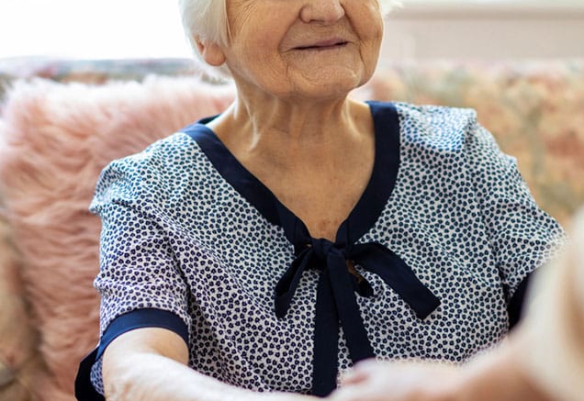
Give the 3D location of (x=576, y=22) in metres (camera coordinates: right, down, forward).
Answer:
(0.77, -0.48, 2.98)

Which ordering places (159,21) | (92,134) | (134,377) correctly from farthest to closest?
(159,21)
(92,134)
(134,377)

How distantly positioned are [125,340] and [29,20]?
170 centimetres

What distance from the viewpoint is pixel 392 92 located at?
1.86 meters

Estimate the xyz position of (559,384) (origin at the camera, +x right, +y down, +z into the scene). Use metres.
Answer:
(0.16, 0.11, 0.65)

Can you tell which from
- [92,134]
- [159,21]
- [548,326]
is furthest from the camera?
[159,21]

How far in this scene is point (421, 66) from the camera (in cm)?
192

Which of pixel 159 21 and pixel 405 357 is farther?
pixel 159 21

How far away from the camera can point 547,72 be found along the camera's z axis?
198 centimetres

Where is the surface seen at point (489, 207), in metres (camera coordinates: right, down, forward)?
(0.27, 0.01, 1.53)

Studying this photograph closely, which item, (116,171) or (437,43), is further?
(437,43)

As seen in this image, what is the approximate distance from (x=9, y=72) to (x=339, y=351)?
2.50 feet

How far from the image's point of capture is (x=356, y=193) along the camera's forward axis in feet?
5.02

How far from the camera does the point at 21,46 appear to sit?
276 cm

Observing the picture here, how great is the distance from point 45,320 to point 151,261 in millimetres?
318

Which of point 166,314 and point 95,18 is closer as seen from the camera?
point 166,314

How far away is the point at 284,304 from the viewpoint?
1.42 m

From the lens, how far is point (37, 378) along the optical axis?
63.0 inches

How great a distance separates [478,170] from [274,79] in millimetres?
318

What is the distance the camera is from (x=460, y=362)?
56.9 inches

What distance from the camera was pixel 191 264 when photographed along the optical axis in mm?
1406

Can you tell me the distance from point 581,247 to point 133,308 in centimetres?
72

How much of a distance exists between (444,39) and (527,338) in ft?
7.41
